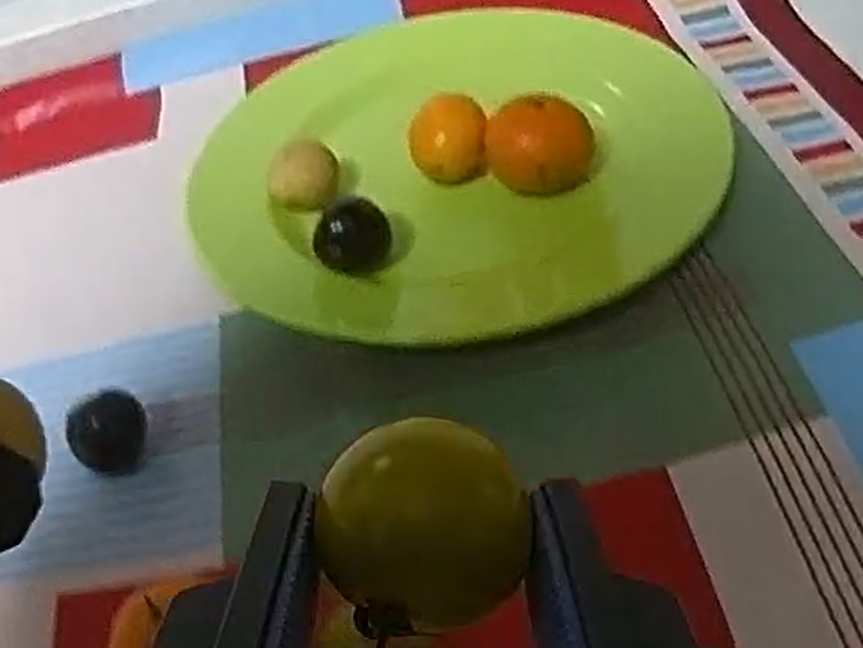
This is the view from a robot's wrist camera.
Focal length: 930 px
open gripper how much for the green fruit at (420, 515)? ~26 mm
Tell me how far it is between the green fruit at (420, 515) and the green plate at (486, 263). ~232 mm
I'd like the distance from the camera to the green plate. ~335 mm
